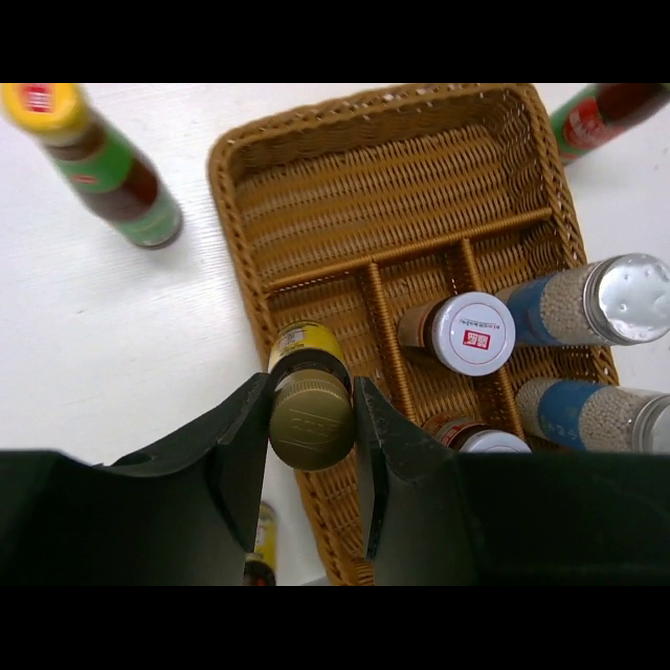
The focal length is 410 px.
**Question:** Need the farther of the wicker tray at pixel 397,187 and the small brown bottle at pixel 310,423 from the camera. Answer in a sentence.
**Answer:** Given the wicker tray at pixel 397,187 and the small brown bottle at pixel 310,423, the farther one from the lens is the wicker tray.

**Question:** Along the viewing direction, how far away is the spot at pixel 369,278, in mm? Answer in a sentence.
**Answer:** Seen from the camera, the spot at pixel 369,278 lies at a depth of 341 millimeters.

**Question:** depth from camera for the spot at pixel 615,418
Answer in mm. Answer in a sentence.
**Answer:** In camera coordinates, the spot at pixel 615,418 has a depth of 283 millimeters.

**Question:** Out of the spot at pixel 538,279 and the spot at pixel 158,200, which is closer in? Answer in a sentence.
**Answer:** Measured from the camera, the closer of the spot at pixel 538,279 and the spot at pixel 158,200 is the spot at pixel 158,200.

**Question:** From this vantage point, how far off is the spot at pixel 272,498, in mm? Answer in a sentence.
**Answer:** The distance between the lens and the spot at pixel 272,498 is 376 millimeters.

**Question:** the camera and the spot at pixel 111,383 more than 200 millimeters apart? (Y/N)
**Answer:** Y

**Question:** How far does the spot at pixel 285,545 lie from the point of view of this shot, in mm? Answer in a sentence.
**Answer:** The spot at pixel 285,545 lies at roughly 377 millimeters from the camera.

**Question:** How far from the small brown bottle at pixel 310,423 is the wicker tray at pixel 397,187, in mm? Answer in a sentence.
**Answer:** The real-world distance between the wicker tray at pixel 397,187 and the small brown bottle at pixel 310,423 is approximately 312 millimeters.

